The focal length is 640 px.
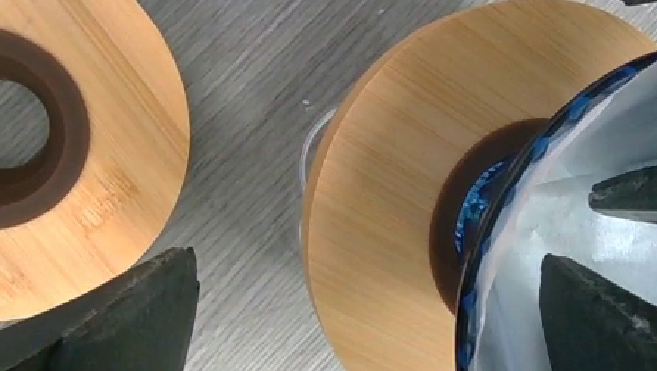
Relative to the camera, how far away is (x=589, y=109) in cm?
10.2

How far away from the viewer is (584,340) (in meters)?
0.115

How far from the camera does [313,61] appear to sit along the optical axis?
0.238 meters

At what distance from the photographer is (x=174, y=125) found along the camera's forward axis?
20.7cm

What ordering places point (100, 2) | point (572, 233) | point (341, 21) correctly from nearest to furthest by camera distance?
point (572, 233) < point (100, 2) < point (341, 21)

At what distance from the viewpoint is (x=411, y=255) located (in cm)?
15.5

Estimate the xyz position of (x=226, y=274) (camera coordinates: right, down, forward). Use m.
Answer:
(-0.038, 0.034, 0.244)

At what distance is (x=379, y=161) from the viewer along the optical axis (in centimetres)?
15.0

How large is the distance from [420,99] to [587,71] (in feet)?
0.149

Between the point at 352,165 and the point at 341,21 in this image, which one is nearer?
the point at 352,165

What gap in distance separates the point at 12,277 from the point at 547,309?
0.161 meters

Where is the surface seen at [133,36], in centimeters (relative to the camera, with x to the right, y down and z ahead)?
(-5.9, -4.6, 20.0)

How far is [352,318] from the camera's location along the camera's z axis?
0.155 meters

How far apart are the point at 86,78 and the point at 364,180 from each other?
101mm

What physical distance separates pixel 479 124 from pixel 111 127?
4.55 inches

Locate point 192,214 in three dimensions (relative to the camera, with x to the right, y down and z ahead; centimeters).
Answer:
(-4.9, 1.1, 23.8)

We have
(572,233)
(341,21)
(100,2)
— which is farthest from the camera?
(341,21)

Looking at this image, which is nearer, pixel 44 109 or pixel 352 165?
pixel 352 165

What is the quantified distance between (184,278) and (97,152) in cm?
7.8

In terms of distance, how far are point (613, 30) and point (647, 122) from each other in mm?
55

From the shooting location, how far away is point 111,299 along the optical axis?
0.112m

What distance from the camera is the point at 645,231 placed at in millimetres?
141

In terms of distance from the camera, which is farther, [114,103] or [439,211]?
[114,103]
